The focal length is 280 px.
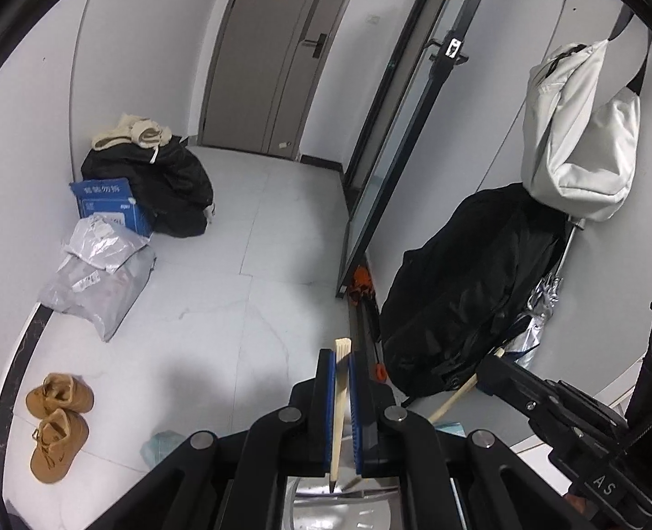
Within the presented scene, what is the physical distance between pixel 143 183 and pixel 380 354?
105.1cm

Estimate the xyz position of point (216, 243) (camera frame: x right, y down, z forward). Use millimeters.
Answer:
(-492, -101, 1199)

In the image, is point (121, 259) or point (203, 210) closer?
point (121, 259)

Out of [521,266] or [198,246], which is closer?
[521,266]

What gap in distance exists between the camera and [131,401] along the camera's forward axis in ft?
1.918

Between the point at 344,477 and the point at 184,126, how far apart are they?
2.384 metres

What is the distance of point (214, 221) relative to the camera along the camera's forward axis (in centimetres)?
132.3

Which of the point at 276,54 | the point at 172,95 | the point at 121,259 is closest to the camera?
the point at 121,259

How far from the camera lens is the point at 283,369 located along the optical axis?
0.833 meters

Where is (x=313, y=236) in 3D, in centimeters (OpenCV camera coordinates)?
(-6.4, -14.6, 144.5)

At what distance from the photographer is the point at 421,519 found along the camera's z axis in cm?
3.8

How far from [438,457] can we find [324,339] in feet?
3.066

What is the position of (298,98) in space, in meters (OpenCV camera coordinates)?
(-0.224, -1.299, 1.915)

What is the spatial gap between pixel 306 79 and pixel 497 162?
1.815m

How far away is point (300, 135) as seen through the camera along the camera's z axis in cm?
212.6

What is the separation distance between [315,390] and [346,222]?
1.609 metres

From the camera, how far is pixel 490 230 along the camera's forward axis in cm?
39.3

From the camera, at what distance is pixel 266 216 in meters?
1.475

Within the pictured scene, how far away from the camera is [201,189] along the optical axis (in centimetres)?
105.3

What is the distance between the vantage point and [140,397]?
0.605 m

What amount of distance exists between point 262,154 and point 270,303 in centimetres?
163.3

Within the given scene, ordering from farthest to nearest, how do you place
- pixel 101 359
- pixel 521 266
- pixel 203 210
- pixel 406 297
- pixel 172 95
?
pixel 172 95
pixel 203 210
pixel 101 359
pixel 406 297
pixel 521 266
